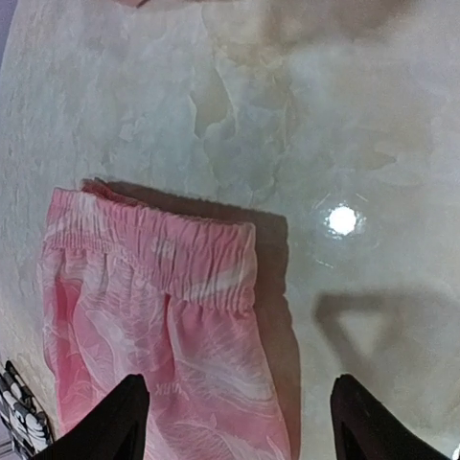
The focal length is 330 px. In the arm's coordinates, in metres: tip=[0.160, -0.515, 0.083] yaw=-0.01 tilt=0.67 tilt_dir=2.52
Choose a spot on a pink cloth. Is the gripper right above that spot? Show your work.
Pink cloth: pixel (148, 287)
Going straight down, the gripper lands at: (322, 319)
Error right in the image ≈ -0.088 m
Error up in the image ≈ 0.012 m
Image right, in the arm's axes = (cos(yaw), sin(yaw)) = (cos(-0.01), sin(-0.01)) = (1.000, -0.010)
Image up, in the arm's axes = (-sin(yaw), cos(yaw)) = (0.010, 1.000)
Move = error right * image right + error up * image up = -0.088 * (1.000, -0.010) + 0.012 * (0.010, 1.000) = (-0.088, 0.013) m
Goal = tip + move = (0.160, -0.515) + (-0.088, 0.013) = (0.072, -0.502) m
Distance to move = sqrt((-0.088)^2 + 0.013^2) = 0.089 m
Lined up (within 0.02 m)? 0.089 >= 0.02, so no
